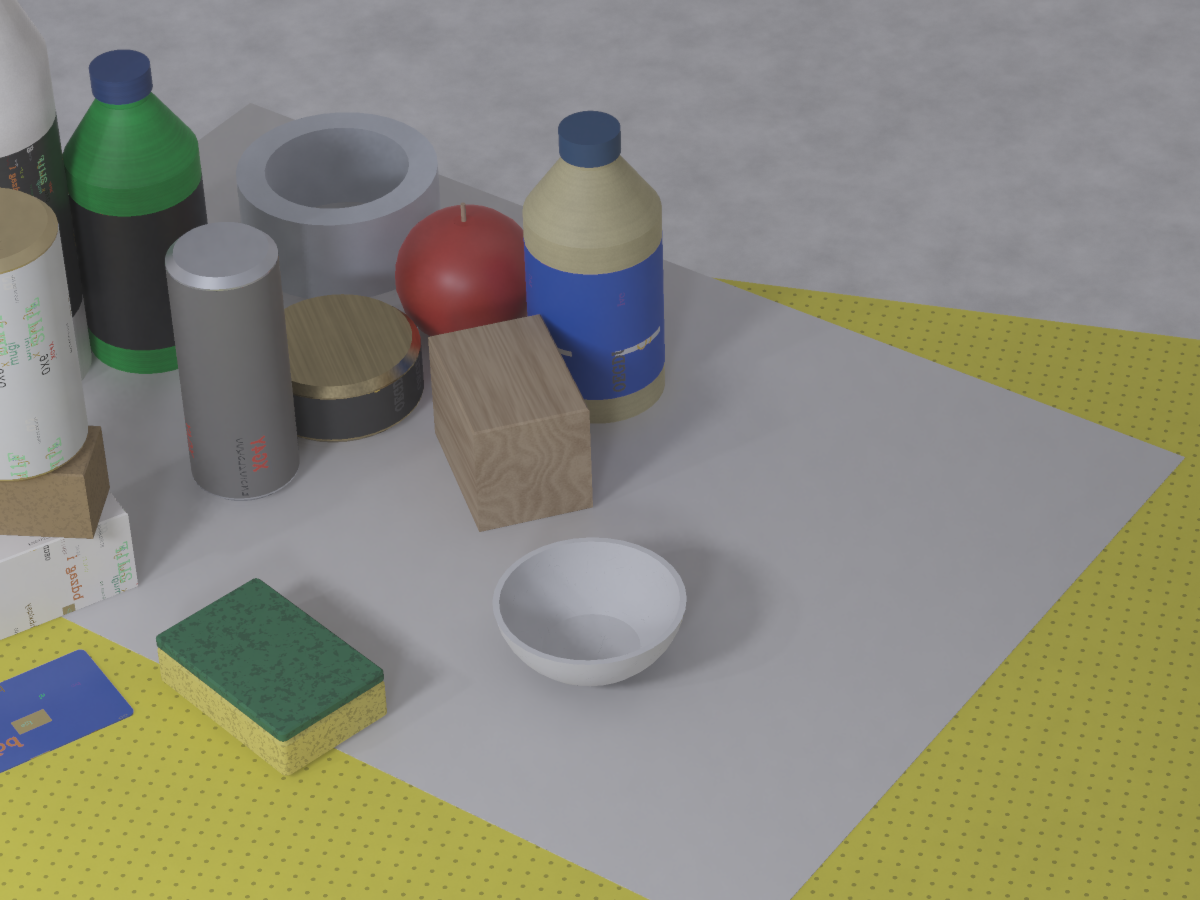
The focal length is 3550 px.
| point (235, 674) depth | 1.59 metres |
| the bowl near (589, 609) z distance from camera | 1.65 metres |
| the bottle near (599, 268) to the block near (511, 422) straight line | 0.09 metres |
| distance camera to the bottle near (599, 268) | 1.71 metres |
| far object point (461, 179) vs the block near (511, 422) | Point (461, 179) |
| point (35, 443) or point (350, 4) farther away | Point (350, 4) |
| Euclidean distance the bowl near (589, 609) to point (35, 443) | 0.27 metres |
